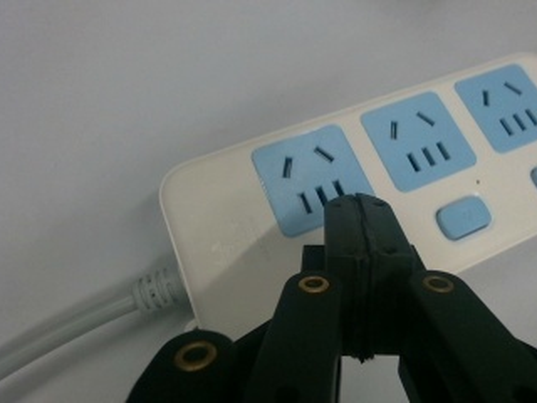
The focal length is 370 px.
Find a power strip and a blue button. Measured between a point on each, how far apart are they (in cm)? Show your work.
Power strip: pixel (482, 150), depth ~ 13.6 cm
Blue button: pixel (465, 215), depth ~ 12.6 cm
Gap across the image ~ 2.6 cm
Depth gap = 13.6 - 12.6 = 1.0 cm
Distance = sqrt(gap across the image**2 + depth gap**2) = sqrt(2.6**2 + 1.0**2) = 2.8 cm
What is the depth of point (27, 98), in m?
0.162
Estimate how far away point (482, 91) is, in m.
0.146
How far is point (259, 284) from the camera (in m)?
0.113
